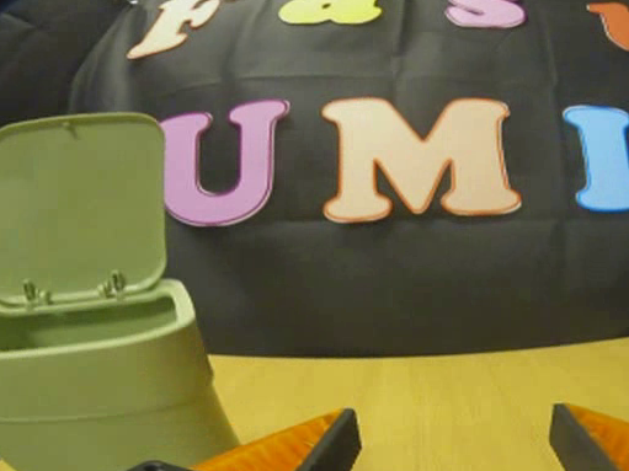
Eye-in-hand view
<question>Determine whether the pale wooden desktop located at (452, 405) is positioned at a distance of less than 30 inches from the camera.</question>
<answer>yes</answer>
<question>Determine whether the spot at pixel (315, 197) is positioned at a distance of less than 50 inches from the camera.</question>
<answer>yes</answer>
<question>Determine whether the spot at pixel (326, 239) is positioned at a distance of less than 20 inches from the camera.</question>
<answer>no</answer>
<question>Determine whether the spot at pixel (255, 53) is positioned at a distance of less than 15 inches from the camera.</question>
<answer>no</answer>
